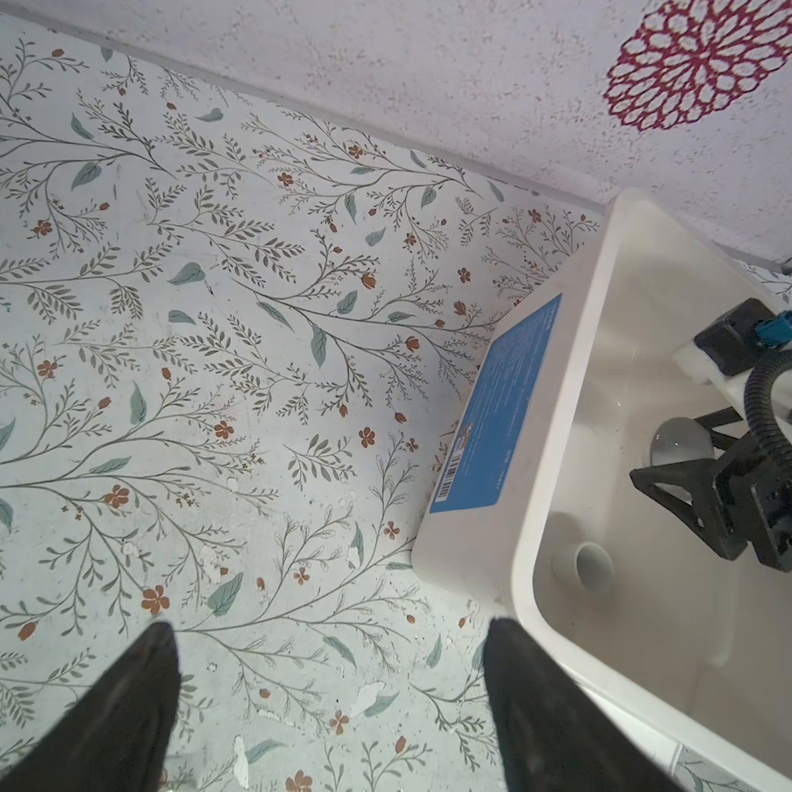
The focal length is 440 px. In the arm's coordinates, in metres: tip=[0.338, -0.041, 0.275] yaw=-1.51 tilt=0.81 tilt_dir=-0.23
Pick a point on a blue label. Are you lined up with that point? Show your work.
Blue label: pixel (488, 435)
Where the gripper would land if it went straight down: (232, 569)
Error right in the image ≈ 0.189 m
Error up in the image ≈ 0.094 m
Image right, in the arm's axes = (cos(yaw), sin(yaw)) = (cos(-1.51), sin(-1.51)) = (0.061, -0.998)
Image up, in the arm's axes = (-sin(yaw), cos(yaw)) = (0.998, 0.061)
Move = error right × image right + error up × image up = 0.189 × (0.061, -0.998) + 0.094 × (0.998, 0.061) = (0.105, -0.183) m
New position = tip + move = (0.338, -0.041) + (0.105, -0.183) = (0.443, -0.224) m
Distance to move = √(0.105² + (-0.183)²) = 0.211 m
Lined up (within 0.02 m)? 0.211 ≥ 0.02, so no
